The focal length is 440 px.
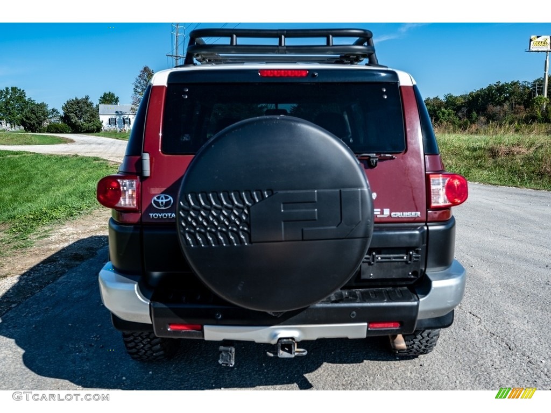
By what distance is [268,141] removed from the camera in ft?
6.80

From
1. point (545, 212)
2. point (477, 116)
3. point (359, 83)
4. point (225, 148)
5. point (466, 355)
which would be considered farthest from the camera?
point (477, 116)

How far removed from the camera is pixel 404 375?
2838 millimetres

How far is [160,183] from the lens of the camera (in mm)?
2404

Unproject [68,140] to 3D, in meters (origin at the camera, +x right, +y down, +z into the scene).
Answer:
(-21.87, -7.01, 46.22)

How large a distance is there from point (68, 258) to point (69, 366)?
2742mm

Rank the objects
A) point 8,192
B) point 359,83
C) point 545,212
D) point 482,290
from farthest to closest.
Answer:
point 8,192, point 545,212, point 482,290, point 359,83

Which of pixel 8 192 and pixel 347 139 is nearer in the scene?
pixel 347 139

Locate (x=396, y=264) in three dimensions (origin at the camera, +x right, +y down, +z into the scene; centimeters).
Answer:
(67, 32, 243)

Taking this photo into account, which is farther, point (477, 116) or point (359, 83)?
point (477, 116)

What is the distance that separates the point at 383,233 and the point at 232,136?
38.2 inches

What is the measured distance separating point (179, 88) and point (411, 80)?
4.45ft

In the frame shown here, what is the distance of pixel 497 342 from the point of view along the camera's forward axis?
127 inches

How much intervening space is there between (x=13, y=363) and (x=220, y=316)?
5.90ft

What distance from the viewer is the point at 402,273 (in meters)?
2.43

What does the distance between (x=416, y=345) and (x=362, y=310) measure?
34.4 inches

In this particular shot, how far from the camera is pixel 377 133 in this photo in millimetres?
2559

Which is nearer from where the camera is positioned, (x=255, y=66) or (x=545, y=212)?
(x=255, y=66)

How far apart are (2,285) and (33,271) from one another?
40cm

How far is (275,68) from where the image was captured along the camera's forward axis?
254cm

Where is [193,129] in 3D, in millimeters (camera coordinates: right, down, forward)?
(-473, -445, 2543)

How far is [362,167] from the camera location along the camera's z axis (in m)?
2.17

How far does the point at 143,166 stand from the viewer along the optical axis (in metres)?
2.40
